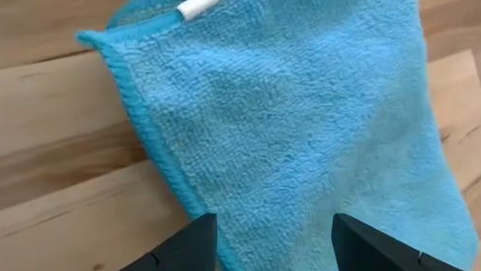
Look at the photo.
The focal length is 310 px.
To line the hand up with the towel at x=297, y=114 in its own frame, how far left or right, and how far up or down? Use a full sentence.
To center the towel at x=297, y=114 on the tool axis, the gripper moves 1.0 cm right and 3.4 cm up.
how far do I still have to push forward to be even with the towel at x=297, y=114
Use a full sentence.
To be level with the towel at x=297, y=114, the gripper must still advance 4.2 cm.
